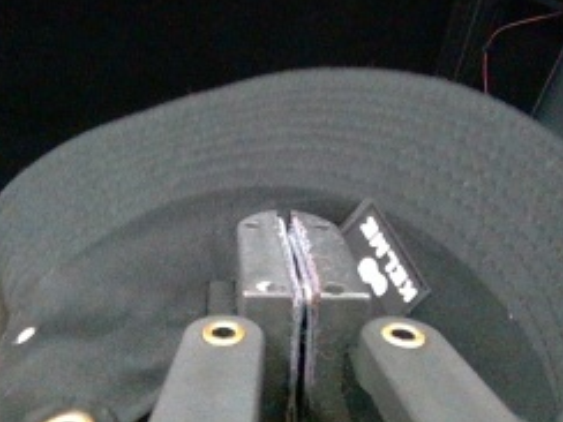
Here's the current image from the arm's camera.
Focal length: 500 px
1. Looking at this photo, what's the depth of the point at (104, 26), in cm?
97.3 cm
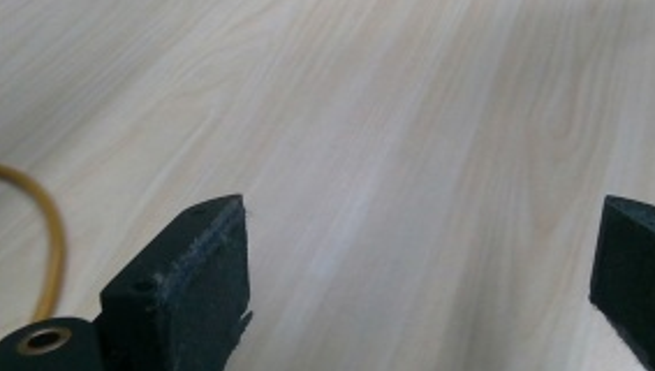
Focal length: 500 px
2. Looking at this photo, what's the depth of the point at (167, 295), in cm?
7.0 cm
